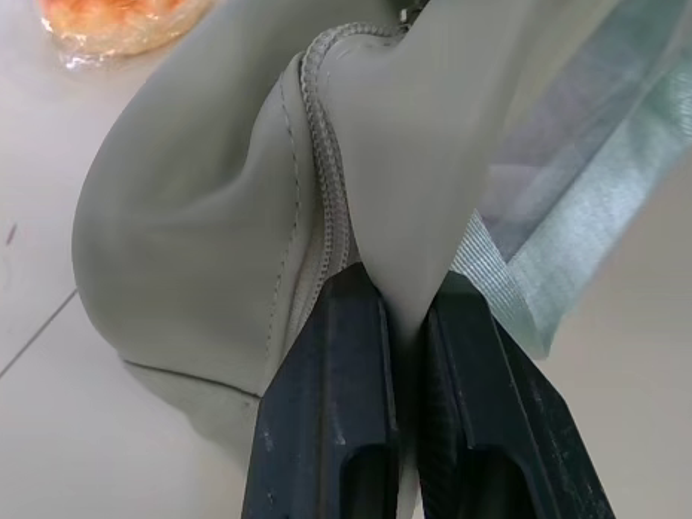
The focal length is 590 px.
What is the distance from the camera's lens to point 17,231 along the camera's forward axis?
0.265 metres

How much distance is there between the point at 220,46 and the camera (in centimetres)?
11.1

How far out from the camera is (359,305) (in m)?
0.076

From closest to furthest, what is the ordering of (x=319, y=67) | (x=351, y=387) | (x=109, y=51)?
(x=351, y=387) < (x=319, y=67) < (x=109, y=51)

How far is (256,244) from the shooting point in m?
0.102

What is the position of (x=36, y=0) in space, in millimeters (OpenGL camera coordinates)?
(-170, 142, -311)

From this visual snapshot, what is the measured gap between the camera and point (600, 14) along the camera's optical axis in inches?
4.34

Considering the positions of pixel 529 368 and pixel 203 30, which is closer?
pixel 529 368

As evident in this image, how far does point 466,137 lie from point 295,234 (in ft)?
0.113

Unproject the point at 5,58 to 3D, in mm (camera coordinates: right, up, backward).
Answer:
(-191, 113, -319)

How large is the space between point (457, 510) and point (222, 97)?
78mm

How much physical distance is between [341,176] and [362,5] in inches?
1.72

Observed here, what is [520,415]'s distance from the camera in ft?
0.211

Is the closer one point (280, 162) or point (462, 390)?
point (462, 390)

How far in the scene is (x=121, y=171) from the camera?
0.110 metres

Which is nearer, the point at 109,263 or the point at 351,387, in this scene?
the point at 351,387

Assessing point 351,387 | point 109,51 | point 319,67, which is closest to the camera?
point 351,387

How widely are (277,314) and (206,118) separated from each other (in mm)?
38

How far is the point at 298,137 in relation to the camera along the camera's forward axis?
93 mm

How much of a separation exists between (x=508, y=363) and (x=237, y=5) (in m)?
0.092

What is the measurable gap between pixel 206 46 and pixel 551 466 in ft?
0.315

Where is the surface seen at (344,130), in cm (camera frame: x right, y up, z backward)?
(0.0, 2.0, -8.8)

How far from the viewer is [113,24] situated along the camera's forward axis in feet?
0.979
